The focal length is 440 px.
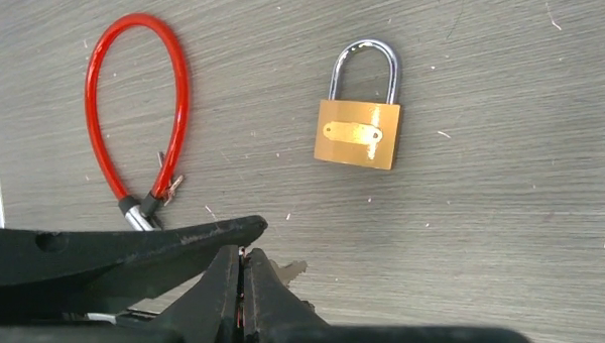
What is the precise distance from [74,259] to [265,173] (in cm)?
29.4

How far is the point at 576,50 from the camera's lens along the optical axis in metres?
0.31

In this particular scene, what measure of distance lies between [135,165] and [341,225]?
258 mm

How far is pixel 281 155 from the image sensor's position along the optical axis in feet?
1.33

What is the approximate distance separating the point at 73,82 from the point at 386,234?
434mm

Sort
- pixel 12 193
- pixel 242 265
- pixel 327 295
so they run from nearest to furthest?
pixel 242 265 < pixel 327 295 < pixel 12 193

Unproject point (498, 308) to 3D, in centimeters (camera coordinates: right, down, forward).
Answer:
(14.3, 10.1, 33.2)

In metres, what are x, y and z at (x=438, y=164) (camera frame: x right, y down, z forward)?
(0.102, -0.004, 0.347)

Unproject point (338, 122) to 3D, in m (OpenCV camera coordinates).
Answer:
(0.028, -0.039, 0.364)

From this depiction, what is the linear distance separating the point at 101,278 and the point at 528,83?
0.30 metres

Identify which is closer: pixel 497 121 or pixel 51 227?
pixel 497 121

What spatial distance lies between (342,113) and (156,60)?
0.23m

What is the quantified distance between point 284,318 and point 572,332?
0.31 meters

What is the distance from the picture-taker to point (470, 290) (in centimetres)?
34.0

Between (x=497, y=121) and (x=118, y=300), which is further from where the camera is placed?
(x=497, y=121)

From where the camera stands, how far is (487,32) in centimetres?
33.0

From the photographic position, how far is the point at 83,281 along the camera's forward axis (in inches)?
5.01

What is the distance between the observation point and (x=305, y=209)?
1.307 ft

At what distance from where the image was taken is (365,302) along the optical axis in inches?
14.82

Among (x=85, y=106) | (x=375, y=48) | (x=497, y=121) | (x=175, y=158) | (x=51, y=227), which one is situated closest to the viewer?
(x=497, y=121)

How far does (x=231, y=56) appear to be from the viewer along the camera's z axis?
1.398 ft

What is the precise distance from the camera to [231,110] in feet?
1.41

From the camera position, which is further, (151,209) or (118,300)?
(151,209)
